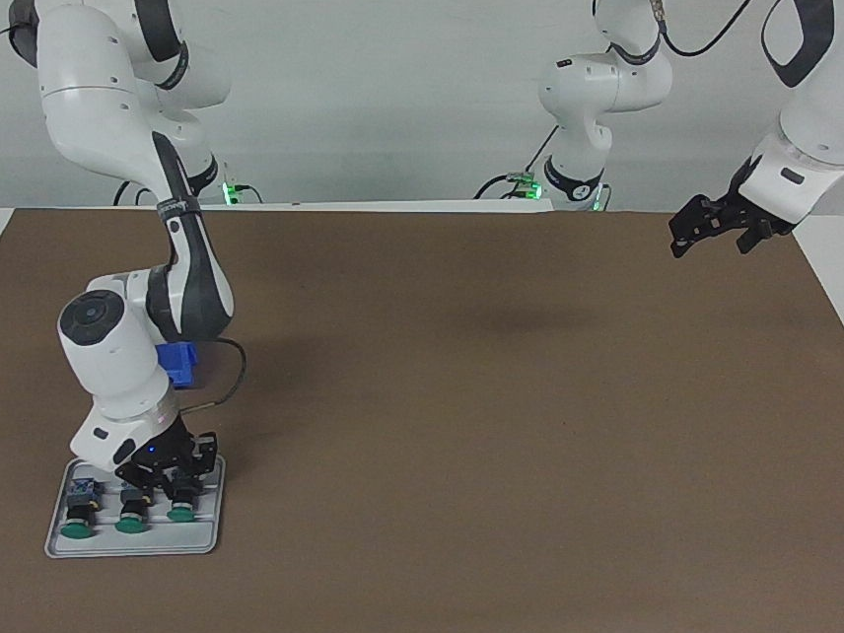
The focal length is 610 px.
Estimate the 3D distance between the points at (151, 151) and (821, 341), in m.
1.136
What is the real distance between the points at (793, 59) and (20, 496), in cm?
109.0
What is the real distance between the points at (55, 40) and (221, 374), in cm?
53.1
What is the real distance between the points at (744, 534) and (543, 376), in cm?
36.3
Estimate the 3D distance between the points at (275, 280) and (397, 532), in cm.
51.7
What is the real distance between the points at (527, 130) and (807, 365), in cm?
107.7
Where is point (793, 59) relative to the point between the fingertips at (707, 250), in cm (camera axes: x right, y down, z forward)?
-4.0, -15.1, -22.2
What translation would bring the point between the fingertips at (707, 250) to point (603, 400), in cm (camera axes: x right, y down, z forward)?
-6.0, 22.0, 20.4
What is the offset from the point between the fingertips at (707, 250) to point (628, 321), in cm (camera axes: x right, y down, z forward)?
1.9, 8.9, 29.6
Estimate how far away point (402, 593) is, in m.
0.822
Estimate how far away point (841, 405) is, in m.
1.007
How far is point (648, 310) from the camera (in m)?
1.106
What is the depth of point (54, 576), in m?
0.826
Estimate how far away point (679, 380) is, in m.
1.021
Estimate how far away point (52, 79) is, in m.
0.689
